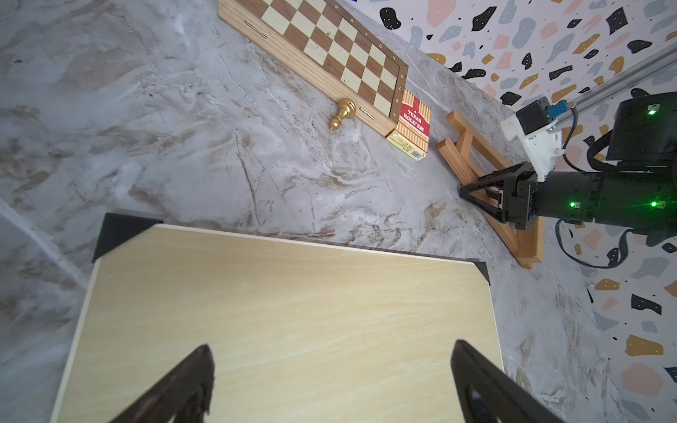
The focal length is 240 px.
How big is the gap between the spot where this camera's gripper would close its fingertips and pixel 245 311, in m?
0.130

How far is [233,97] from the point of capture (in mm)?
244

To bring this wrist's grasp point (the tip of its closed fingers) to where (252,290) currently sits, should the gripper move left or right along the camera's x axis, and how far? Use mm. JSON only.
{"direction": "left", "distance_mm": 71}

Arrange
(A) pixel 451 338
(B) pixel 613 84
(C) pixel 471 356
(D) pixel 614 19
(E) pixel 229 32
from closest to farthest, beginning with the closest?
(C) pixel 471 356, (E) pixel 229 32, (A) pixel 451 338, (D) pixel 614 19, (B) pixel 613 84

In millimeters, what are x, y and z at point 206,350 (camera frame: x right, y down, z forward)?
(-49, 46, 90)

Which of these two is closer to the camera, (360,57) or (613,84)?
(360,57)

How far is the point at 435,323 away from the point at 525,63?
588mm

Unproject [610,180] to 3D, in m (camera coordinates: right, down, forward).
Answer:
(0.313, -0.043, 0.268)

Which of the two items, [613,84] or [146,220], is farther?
[613,84]

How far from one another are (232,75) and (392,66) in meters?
0.225

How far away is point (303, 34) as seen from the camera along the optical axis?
0.902ft

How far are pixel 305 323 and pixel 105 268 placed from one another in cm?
15.6

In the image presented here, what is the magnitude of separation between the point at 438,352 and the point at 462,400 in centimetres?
23.2

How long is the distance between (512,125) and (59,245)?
0.455 meters

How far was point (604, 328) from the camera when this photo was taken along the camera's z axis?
533 millimetres

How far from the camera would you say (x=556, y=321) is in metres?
0.448

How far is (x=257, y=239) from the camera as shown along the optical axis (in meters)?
0.219

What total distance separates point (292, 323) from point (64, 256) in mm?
166

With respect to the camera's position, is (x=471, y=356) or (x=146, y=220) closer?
(x=471, y=356)

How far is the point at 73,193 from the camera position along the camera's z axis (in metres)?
0.167

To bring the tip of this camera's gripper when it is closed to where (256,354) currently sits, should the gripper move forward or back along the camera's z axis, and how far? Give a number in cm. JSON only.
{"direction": "forward", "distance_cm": 10.0}

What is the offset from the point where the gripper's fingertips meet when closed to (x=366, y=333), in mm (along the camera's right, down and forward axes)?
(33, 60, 152)

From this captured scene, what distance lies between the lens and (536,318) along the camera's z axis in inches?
16.43

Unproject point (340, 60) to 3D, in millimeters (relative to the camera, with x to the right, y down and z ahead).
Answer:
(7, -186, 293)

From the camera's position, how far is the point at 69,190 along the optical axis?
0.546 ft

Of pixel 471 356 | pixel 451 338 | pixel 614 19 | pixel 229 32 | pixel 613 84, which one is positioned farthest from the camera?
pixel 613 84

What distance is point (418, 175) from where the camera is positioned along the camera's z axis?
0.359m
